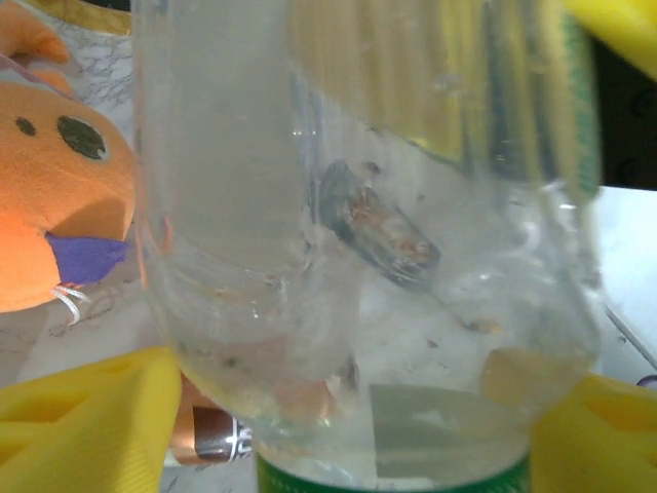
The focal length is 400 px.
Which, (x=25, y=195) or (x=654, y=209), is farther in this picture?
(x=654, y=209)

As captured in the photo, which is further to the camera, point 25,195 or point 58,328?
point 58,328

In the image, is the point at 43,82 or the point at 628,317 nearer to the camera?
the point at 43,82

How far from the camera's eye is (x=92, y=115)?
184 mm

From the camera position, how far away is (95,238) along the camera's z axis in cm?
16.1

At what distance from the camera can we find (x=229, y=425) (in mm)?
182

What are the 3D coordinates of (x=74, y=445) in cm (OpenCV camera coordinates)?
(-3.8, 3.0, 5.9)

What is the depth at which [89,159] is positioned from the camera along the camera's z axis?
167 millimetres

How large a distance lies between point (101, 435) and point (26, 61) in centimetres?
29.3

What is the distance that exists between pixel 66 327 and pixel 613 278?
26.29 inches

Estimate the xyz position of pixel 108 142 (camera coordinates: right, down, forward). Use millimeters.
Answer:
(-100, -47, 182)

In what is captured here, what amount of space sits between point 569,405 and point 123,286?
232mm

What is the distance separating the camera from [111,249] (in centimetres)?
16.6

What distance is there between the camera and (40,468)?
53mm

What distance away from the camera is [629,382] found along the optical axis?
56.0cm

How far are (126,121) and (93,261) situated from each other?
0.167m

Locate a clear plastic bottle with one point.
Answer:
(359,236)

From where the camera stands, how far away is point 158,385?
0.279ft
